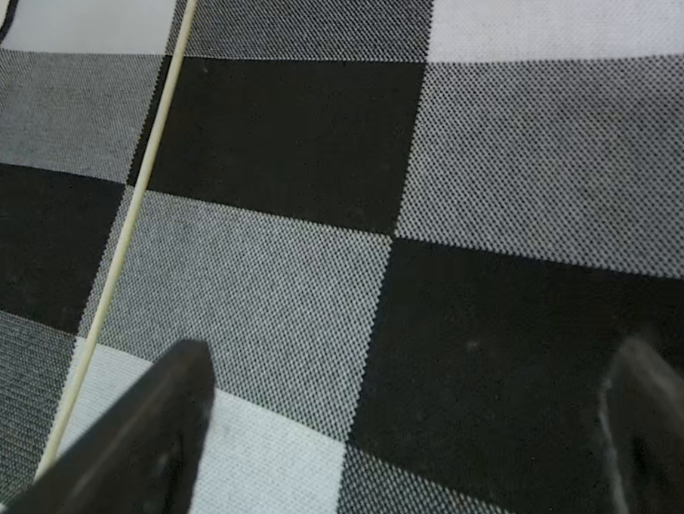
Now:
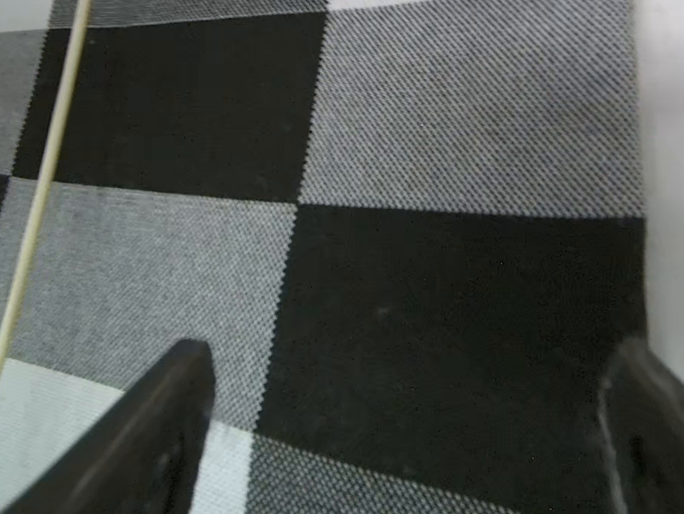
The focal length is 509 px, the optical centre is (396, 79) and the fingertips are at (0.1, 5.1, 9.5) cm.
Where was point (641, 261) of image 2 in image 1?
out of view
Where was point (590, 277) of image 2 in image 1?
[673, 335]
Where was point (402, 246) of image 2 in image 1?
[492, 287]
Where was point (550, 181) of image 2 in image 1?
[636, 239]
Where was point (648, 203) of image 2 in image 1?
out of view
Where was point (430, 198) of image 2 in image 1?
[519, 244]
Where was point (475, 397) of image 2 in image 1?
[559, 434]
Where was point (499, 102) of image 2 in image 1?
[588, 161]
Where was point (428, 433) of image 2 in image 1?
[513, 463]
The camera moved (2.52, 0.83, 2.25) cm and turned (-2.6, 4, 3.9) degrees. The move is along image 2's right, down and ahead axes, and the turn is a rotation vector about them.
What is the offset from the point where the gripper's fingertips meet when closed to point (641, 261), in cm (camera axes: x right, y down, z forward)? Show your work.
Same point in image 1: out of view, so can't triangulate
Estimated depth ≈ 15.1 cm
Right of the camera ≈ 7.2 cm
Down from the camera ≈ 5.0 cm
From the fingertips = (right, down, depth) − fingertips = (7.2, 5.0, 15.1) − (0.1, 5.1, 9.5) = (7.1, -0.1, 5.6) cm
Would closing now pinch that exact spot? no
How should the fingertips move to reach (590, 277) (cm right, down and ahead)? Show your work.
Same point in image 1: (673, 335)
Lens distortion: small
With the camera's turn undone = (673, 335) rotated by (2.6, -4, -3.9) degrees = (638, 281)
Disparity in x = 638 − 590 = 48 px
Pixels from centre = 638 − 396 = 242 px
Depth = (focal length × move right − pixels from centre × move ahead) / disparity = (509 × 2.52 − 242 × 2.25) / 48 = (1282.68 − 544.5) / 48 = 738.18 / 48 = 15.4 cm
Right of the camera ≈ 5.8 cm
Down from the camera ≈ 5.6 cm
From the fingertips = (right, down, depth) − fingertips = (5.8, 5.6, 15.4) − (0.1, 5.1, 9.5) = (5.7, 0.5, 5.9) cm
Would closing now pinch that exact spot? no
